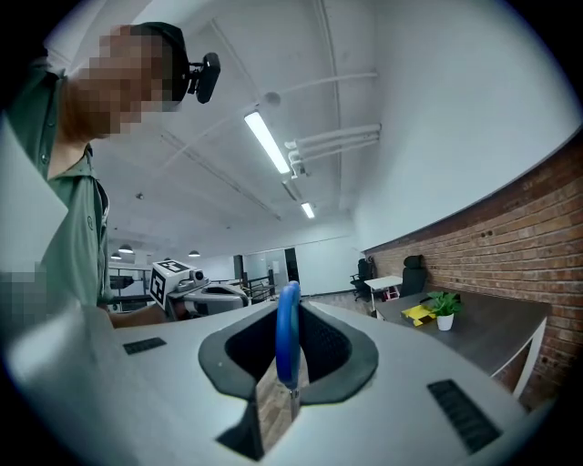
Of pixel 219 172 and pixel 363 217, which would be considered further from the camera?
pixel 363 217

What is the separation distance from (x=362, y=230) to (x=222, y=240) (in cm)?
539.9

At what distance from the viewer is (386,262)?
252.9 centimetres

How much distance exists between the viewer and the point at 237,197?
352.2 cm

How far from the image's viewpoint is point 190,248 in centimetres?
564.8

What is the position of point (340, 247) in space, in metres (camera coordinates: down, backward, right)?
(0.536, -4.814, 1.689)

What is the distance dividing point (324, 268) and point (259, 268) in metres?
2.676

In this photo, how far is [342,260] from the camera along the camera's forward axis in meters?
4.714

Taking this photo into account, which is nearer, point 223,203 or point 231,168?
point 231,168

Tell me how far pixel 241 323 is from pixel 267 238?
5.560m

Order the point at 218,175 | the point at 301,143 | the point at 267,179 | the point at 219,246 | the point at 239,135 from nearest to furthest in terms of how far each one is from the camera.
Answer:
the point at 301,143 < the point at 239,135 < the point at 218,175 < the point at 267,179 < the point at 219,246

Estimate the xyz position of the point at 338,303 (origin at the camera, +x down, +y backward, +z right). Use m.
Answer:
(2.000, -3.502, 1.256)

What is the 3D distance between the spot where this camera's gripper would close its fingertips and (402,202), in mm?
1928

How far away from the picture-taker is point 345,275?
15.041ft

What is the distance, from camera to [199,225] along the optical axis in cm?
476.4

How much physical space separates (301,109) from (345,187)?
91.70 inches

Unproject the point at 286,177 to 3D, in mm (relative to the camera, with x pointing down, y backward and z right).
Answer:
(-981, -2329, -126)

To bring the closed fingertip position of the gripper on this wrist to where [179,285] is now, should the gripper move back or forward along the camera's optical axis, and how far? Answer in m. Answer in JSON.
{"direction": "forward", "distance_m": 0.069}

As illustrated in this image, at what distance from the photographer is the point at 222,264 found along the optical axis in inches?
207.29

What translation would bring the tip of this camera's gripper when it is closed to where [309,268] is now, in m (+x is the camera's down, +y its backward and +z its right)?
(1.278, -4.888, 0.590)

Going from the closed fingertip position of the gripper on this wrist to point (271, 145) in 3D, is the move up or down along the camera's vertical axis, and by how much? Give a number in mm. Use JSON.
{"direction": "up", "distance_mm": 1204}

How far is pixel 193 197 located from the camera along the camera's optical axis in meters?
3.124

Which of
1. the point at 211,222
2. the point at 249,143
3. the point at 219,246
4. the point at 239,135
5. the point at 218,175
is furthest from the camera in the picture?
the point at 219,246

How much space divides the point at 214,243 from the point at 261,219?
2.395m

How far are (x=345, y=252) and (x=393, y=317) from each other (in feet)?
13.392

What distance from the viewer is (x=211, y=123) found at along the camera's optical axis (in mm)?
1523

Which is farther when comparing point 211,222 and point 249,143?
point 211,222
